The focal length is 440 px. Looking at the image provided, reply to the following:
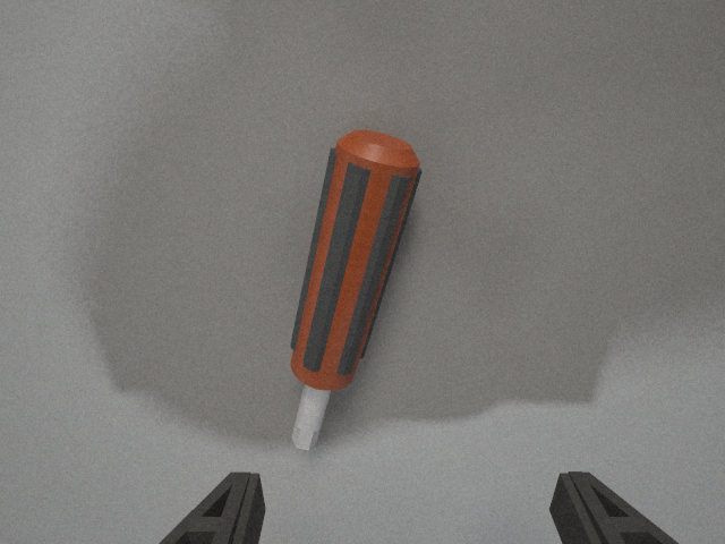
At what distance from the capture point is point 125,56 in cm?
10.8

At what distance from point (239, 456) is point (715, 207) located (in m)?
0.182

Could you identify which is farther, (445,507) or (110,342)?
(445,507)

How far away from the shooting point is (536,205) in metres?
0.122

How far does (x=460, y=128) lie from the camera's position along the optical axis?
0.370ft

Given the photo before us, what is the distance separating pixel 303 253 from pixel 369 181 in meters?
0.041

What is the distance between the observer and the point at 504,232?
126mm

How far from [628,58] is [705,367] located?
0.106 m

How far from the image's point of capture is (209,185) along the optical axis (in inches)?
4.86

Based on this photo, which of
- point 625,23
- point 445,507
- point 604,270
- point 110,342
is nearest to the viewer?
point 625,23

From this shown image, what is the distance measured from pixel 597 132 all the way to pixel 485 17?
0.041 metres

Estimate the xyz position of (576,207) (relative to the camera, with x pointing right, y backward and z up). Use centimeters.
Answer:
(5.9, -12.2, 1.8)

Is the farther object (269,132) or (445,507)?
(445,507)

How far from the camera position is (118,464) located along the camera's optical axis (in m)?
0.183

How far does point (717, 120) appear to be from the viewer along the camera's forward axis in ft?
0.358

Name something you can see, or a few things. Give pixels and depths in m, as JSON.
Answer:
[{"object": "screwdriver", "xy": [348, 265], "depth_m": 0.109}]

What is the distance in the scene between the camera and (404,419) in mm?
163

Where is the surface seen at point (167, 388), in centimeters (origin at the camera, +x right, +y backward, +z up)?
(-7.2, -16.1, -4.3)
